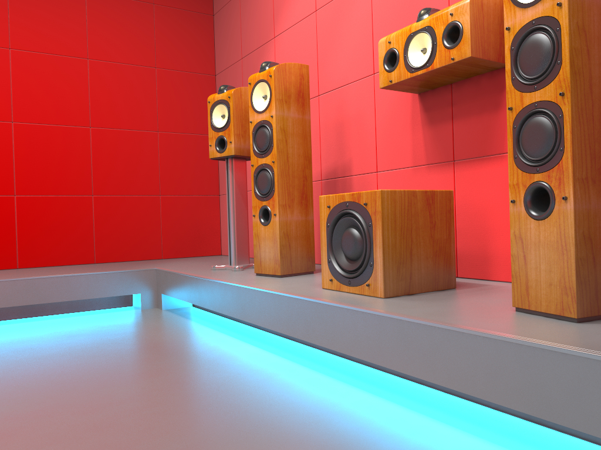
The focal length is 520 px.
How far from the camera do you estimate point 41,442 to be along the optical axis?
4.11 ft

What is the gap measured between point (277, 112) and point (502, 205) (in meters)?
1.09

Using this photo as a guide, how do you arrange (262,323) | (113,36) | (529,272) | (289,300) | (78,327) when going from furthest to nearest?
(113,36), (78,327), (262,323), (289,300), (529,272)

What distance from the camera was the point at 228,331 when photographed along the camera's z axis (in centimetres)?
247

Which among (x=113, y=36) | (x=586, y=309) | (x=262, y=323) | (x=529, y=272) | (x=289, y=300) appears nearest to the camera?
(x=586, y=309)

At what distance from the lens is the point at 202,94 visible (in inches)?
168

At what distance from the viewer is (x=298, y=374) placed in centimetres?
174

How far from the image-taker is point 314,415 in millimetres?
1371

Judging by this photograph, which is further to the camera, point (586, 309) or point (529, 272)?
point (529, 272)

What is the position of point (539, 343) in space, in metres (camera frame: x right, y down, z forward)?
(0.48, 0.24, 1.05)

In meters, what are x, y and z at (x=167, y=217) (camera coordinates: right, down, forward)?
(-1.05, -0.06, 4.10)

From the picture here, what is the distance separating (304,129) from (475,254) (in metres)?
1.01

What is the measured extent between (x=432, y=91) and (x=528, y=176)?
1068 mm

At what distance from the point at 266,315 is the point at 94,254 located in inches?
88.6

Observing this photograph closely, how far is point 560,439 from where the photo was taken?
1.18 m

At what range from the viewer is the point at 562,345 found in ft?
3.34

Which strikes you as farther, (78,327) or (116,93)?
(116,93)

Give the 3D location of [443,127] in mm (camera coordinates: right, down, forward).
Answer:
(623, -426, 2269)

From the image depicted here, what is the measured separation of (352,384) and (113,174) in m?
2.89

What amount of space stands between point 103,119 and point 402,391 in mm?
3179

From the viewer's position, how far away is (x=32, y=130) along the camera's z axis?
3.60 metres

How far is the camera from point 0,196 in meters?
3.50

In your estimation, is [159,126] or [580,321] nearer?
[580,321]
